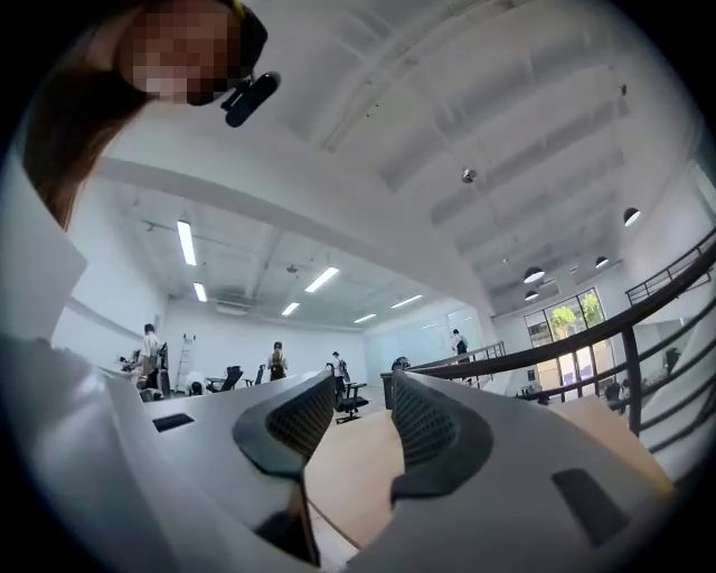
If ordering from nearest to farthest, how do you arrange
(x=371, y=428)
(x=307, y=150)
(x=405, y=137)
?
(x=371, y=428) < (x=307, y=150) < (x=405, y=137)

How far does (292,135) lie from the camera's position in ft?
4.948

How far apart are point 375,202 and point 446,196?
187.4 cm

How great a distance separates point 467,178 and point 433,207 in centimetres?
161.3

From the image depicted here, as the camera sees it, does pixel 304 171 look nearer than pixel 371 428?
No

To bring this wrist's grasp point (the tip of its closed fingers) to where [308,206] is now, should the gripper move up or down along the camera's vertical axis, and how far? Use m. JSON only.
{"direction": "up", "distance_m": 0.746}

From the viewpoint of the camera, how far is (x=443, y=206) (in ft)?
10.466

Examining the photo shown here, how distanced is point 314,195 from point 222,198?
0.782m

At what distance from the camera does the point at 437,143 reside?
197.1 cm

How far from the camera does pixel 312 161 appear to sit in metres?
1.570

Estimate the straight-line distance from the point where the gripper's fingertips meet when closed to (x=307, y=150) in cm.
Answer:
228.5

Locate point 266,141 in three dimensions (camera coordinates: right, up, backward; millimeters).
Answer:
(-952, 1466, -1239)

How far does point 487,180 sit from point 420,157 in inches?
61.94

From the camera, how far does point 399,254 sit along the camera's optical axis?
2061 millimetres

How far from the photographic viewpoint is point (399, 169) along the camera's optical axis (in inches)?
94.47

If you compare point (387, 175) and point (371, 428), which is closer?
point (371, 428)

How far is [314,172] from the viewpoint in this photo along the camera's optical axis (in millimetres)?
1528

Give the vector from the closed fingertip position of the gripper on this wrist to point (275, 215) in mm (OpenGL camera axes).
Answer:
(-678, 631, -1089)

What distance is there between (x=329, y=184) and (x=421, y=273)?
169.8cm

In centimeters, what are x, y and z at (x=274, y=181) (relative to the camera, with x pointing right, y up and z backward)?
(-71.9, 87.4, -116.4)

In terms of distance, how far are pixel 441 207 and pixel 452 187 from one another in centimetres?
51.3

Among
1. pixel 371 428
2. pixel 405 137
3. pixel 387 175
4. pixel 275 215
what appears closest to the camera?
pixel 371 428

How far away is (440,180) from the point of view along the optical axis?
8.681 ft

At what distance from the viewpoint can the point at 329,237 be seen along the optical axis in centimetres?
151.7

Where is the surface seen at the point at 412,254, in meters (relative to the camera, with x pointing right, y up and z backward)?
(0.707, 0.476, -2.313)

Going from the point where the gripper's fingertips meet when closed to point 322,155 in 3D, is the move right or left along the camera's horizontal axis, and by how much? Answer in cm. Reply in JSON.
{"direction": "left", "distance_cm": 47.9}

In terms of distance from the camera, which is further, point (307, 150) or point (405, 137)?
point (405, 137)
